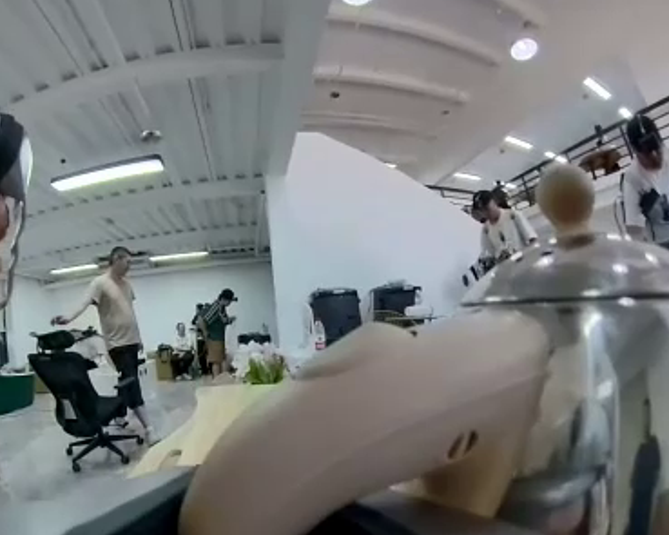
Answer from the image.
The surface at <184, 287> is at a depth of 4.970 meters.
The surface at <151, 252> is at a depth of 4.578 meters.
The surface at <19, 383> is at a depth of 2.193 meters.
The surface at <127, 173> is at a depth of 2.119 meters.
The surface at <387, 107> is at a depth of 6.670 meters.
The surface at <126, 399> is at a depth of 1.615 meters.
